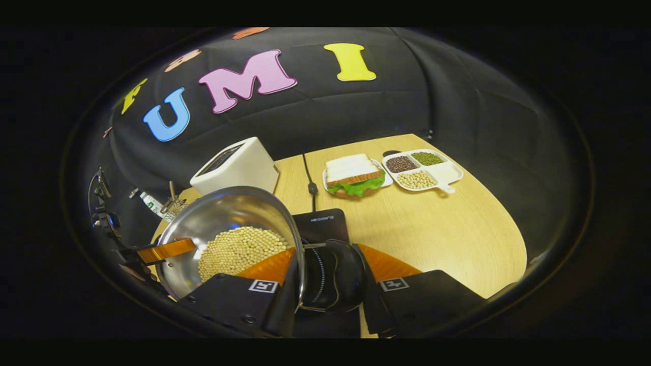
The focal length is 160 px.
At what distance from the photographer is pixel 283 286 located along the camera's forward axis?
0.070 m

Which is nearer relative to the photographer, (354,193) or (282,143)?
(354,193)

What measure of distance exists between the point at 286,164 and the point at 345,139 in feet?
0.960

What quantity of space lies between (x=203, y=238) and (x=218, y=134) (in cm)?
52.4

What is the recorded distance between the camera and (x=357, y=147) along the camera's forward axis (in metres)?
0.423

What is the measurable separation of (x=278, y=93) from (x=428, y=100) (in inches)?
26.13

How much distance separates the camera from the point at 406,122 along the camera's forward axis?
0.542 meters

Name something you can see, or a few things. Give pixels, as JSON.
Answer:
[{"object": "black induction cooktop", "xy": [321, 226]}]

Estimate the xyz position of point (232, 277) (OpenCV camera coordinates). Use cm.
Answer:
(-5.6, 5.6, 6.5)

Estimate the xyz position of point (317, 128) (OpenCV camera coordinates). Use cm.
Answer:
(-3.4, -28.9, 53.9)

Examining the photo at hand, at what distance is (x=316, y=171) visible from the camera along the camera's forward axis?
367 mm

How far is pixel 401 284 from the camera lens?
60 mm

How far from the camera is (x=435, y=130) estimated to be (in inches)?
21.95

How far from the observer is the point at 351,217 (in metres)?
0.239

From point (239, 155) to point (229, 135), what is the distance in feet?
1.275

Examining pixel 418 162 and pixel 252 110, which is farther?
pixel 252 110

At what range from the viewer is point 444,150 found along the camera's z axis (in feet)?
1.884

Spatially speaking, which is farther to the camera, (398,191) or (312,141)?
(312,141)
